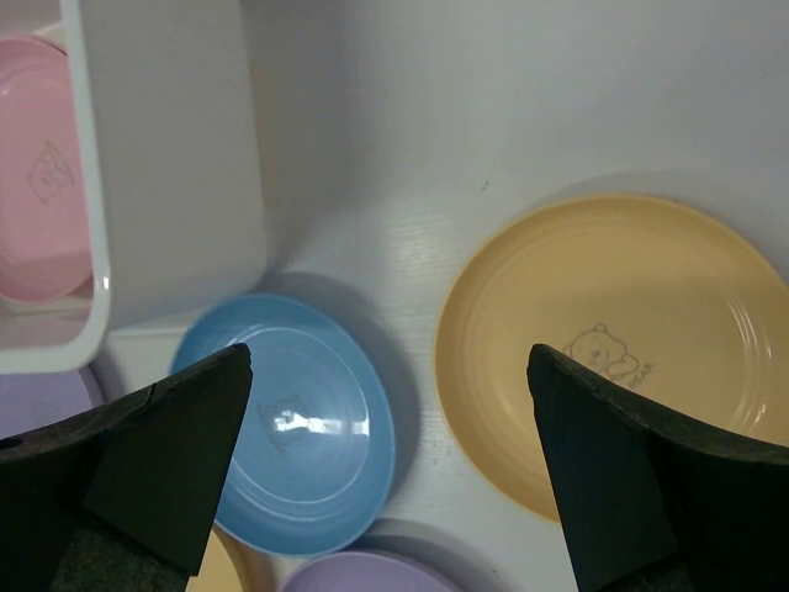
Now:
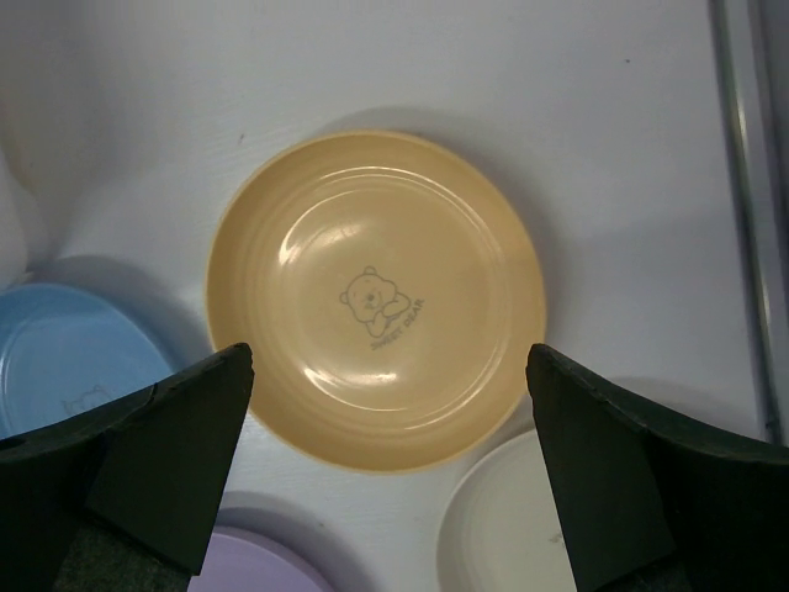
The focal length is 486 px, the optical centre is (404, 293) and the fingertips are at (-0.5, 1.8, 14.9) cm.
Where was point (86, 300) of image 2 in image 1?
[312, 314]
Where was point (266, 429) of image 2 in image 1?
[469, 466]
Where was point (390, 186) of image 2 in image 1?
[632, 245]
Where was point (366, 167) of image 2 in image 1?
[615, 226]
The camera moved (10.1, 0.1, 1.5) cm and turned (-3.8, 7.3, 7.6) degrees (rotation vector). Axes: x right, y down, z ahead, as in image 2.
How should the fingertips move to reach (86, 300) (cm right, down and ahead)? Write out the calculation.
In image 1: (312, 314)
Lens distortion: small
Corrected for the turn = (312, 314) rotated by (3.8, -7.3, -7.6) degrees = (248, 299)
Disparity in x = 248 - 86 = 162 px
Pixels from centre = 248 - 404 = -156 px
Depth = (focal length · move right - pixels from centre · move ahead) / disparity = (486 · 10.1 - (-156) · 1.5) / 162 = (4908.6 - (-234)) / 162 = 5142.6 / 162 = 31.7 cm
Right of the camera ≈ -21.0 cm
Down from the camera ≈ 0.4 cm
From the fingertips = (right, down, depth) - fingertips = (-21.0, 0.4, 31.7) - (-0.5, 1.8, 14.9) = (-20.5, -1.4, 16.8) cm
Would the fingertips close on that exact spot? no
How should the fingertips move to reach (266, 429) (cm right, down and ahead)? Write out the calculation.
In image 1: (469, 466)
Lens distortion: small
Corrected for the turn = (469, 466) rotated by (3.8, -7.3, -7.6) degrees = (426, 423)
Disparity in x = 426 - 266 = 160 px
Pixels from centre = 426 - 404 = 22 px
Depth = (focal length · move right - pixels from centre · move ahead) / disparity = (486 · 10.1 - 22 · 1.5) / 160 = (4908.6 - 33) / 160 = 4875.6 / 160 = 30.5 cm
Right of the camera = (x - centre x) · depth / focal length = (266 - 404) · 30.5 / 486 = -8.7 cm
Down from the camera = (y - centre y) · depth / focal length = (429 - 293) · 30.5 / 486 = 8.5 cm
From the fingertips = (right, down, depth) - fingertips = (-8.7, 8.5, 30.5) - (-0.5, 1.8, 14.9) = (-8.2, 6.7, 15.6) cm
Would the fingertips close on that exact spot? no
